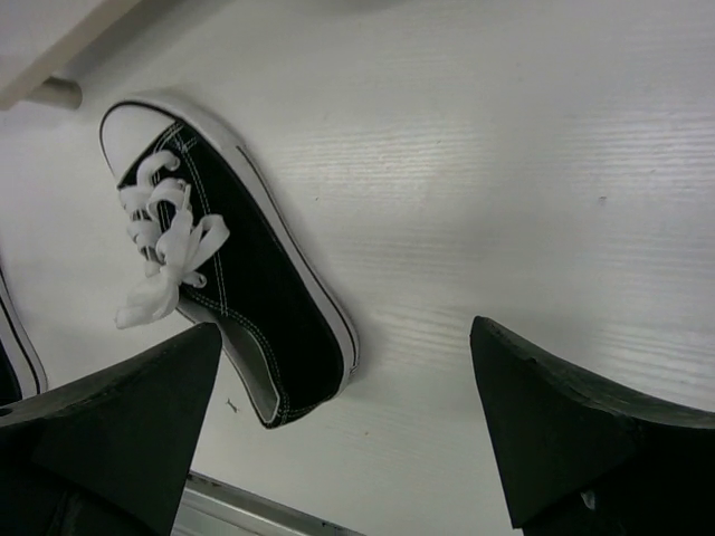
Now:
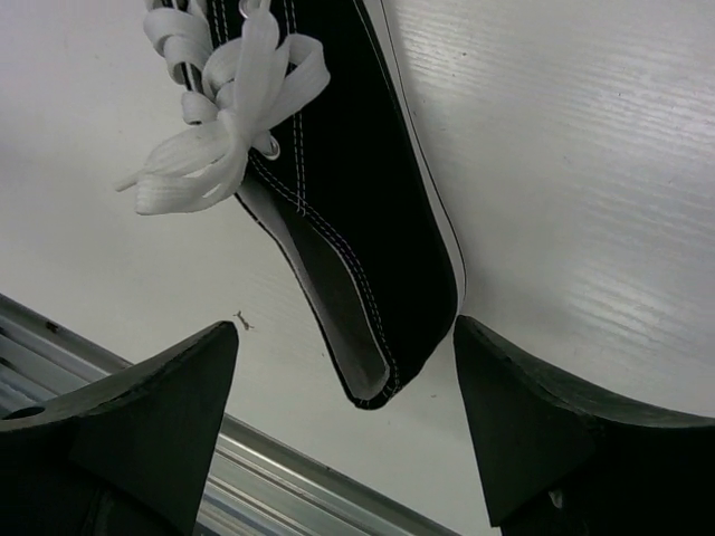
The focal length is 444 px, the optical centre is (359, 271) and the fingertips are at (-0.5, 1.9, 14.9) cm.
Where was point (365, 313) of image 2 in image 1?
[267, 368]
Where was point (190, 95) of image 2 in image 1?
[147, 262]
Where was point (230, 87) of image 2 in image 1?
[167, 253]
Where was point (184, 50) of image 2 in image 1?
[145, 240]
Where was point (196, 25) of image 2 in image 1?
[151, 225]
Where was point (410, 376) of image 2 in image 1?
[306, 411]
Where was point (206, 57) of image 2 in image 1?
[157, 240]
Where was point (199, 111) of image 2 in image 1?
[152, 269]
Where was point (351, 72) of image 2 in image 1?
[244, 222]
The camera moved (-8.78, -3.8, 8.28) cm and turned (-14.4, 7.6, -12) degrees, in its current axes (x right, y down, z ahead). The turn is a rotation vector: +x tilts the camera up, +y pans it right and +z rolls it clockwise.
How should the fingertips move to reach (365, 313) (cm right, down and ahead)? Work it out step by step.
Same point in image 1: (267, 368)
Lens distortion: small
Without the rotation = (267, 368) rotated by (14.4, -7.6, 12) degrees = (199, 229)
Disparity in x = 199 − 365 = -166 px
Pixels from centre = 199 − 359 = -160 px
Depth = (focal length × move right − pixels from centre × move ahead) ÷ disparity = (444 × (-8.78) − (-160) × 8.28) ÷ (-166) = (-3898.32 − (-1324.8)) ÷ (-166) = -2573.52 ÷ (-166) = 15.5 cm
Right of the camera = (x − centre x) × depth ÷ focal length = (365 − 359) × 15.5 ÷ 444 = 0.2 cm
Down from the camera = (y − centre y) × depth ÷ focal length = (313 − 271) × 15.5 ÷ 444 = 1.5 cm
Offset = (right, down, depth) − fingertips = (0.2, 1.5, 15.5) − (-0.5, 1.9, 14.9) = (0.7, -0.4, 0.6) cm
Between the fingers? maybe
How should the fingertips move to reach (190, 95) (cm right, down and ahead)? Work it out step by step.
Same point in image 1: (147, 262)
Lens distortion: small
Without the rotation = (147, 262) rotated by (14.4, -7.6, 12) degrees = (76, 85)
Disparity in x = 76 − 190 = -114 px
Pixels from centre = 76 − 359 = -283 px
Depth = (focal length × move right − pixels from centre × move ahead) ÷ disparity = (444 × (-8.78) − (-283) × 8.28) ÷ (-114) = (-3898.32 − (-2343.24)) ÷ (-114) = -1555.08 ÷ (-114) = 13.6 cm
Right of the camera = (x − centre x) × depth ÷ focal length = (190 − 359) × 13.6 ÷ 444 = -5.2 cm
Down from the camera = (y − centre y) × depth ÷ focal length = (95 − 271) × 13.6 ÷ 444 = -5.4 cm
Offset = (right, down, depth) − fingertips = (-5.2, -5.4, 13.6) − (-0.5, 1.9, 14.9) = (-4.7, -7.3, -1.3) cm
Between the fingers? no
